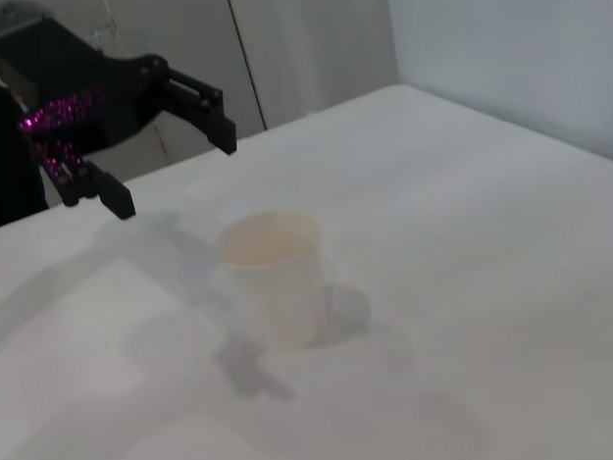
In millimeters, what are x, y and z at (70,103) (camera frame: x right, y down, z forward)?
(-119, -64, 303)

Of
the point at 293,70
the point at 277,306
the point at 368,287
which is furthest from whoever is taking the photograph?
the point at 293,70

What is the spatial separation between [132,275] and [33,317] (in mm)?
88

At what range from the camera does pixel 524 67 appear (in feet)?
2.032

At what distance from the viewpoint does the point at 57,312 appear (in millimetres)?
517

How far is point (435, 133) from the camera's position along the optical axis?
0.677 m

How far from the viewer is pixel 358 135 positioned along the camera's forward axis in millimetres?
718

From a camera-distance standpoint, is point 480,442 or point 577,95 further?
point 577,95

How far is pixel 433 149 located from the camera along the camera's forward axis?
644 mm

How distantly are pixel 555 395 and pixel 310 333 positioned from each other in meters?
0.161

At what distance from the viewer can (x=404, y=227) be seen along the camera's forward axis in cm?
52.3

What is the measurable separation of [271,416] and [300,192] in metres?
0.294

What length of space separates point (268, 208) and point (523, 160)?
0.839 feet

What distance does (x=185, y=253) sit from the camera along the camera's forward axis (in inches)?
21.93

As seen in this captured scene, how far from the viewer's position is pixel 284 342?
0.416 m

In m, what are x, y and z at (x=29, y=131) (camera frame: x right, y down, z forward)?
(-0.136, -0.048, 0.298)

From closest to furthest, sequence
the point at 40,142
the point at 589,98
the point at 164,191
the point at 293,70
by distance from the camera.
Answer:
the point at 40,142
the point at 589,98
the point at 164,191
the point at 293,70

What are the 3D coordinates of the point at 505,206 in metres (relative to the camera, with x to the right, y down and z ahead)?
(0.174, -0.021, 0.520)

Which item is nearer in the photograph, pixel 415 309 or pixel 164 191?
pixel 415 309

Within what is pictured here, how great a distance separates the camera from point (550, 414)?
0.331m

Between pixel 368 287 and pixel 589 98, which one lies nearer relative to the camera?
pixel 368 287

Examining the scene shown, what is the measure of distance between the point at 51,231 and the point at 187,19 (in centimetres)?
115.6

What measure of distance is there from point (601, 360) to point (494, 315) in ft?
0.237
